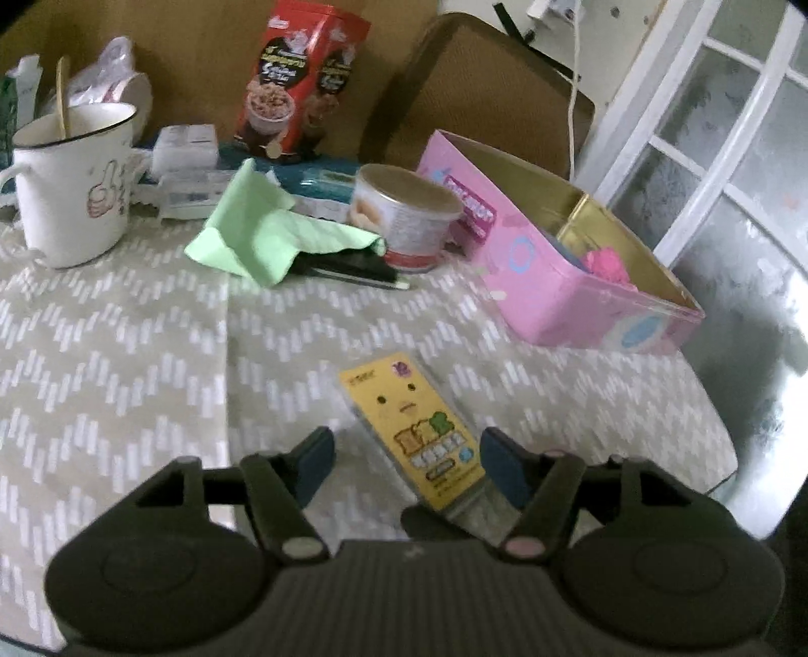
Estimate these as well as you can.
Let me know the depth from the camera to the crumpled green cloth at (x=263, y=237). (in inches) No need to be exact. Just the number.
9

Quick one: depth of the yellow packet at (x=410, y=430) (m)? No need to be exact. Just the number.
0.17

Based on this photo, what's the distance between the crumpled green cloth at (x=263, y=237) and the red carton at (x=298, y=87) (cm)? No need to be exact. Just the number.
21

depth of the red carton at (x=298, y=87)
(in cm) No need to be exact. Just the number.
30

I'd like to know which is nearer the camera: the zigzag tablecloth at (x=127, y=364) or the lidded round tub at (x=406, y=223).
zigzag tablecloth

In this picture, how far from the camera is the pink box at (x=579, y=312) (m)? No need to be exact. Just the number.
0.26

